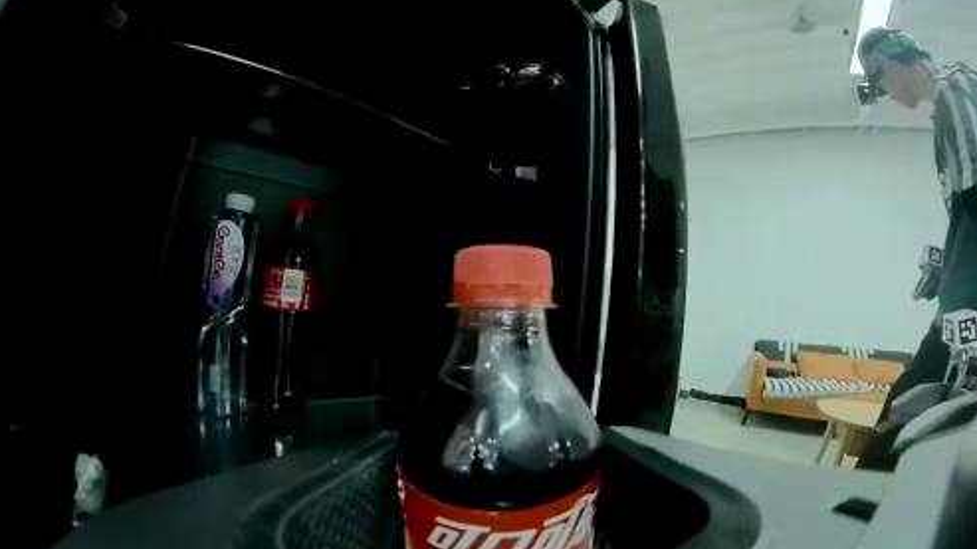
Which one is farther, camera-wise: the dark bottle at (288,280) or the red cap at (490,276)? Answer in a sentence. The dark bottle lies farther out.
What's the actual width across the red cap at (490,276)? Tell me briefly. 1.6 centimeters or so.
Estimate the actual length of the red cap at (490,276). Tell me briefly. Around 2.7 centimeters long.
